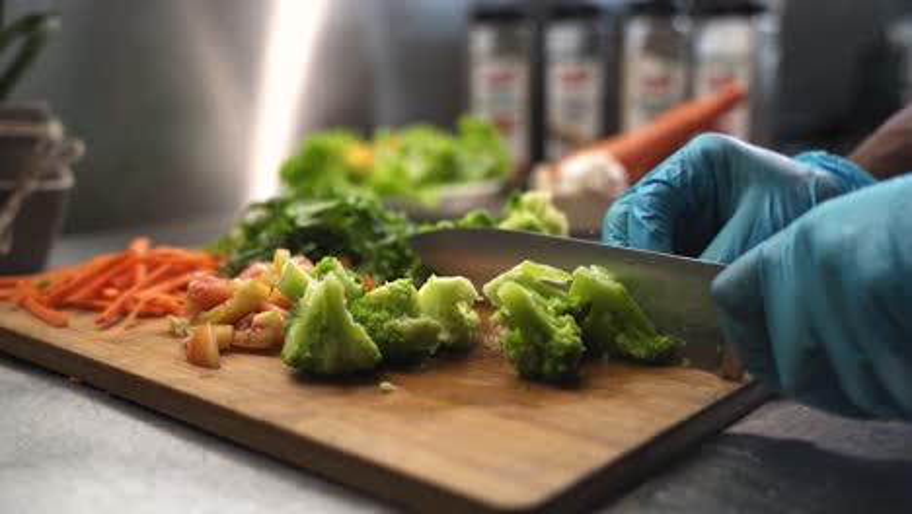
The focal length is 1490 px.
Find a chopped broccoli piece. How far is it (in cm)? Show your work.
Position in the image: (616, 318)
Endpoints: (573, 271), (657, 361)
Apparent span = √((657 − 573)² + (361 − 271)²) = 123 px
Actual span ≈ 6.4 cm
Depth = focal length × actual span / apparent span = 1490 × 6.4 / 123 = 77.5 cm
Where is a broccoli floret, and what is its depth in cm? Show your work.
Position in the image: (536, 320)
Endpoints: (517, 265), (560, 380)
Apparent span = √((560 − 517)² + (380 − 265)²) = 123 px
Actual span ≈ 6.1 cm
Depth = focal length × actual span / apparent span = 1490 × 6.1 / 123 = 73.9 cm
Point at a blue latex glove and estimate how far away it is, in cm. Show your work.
Position in the image: (723, 197)
Endpoints: (603, 224), (864, 172)
Apparent span = √((864 − 603)² + (224 − 172)²) = 266 px
Actual span ≈ 14.9 cm
Depth = focal length × actual span / apparent span = 1490 × 14.9 / 266 = 83.5 cm
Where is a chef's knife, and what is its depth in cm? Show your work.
Position in the image: (630, 267)
Endpoints: (416, 236), (716, 314)
Apparent span = √((716 − 416)² + (314 − 236)²) = 310 px
Actual span ≈ 16.3 cm
Depth = focal length × actual span / apparent span = 1490 × 16.3 / 310 = 78.3 cm
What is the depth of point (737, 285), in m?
0.685
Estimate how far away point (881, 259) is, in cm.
64.1
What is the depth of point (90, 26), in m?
1.247
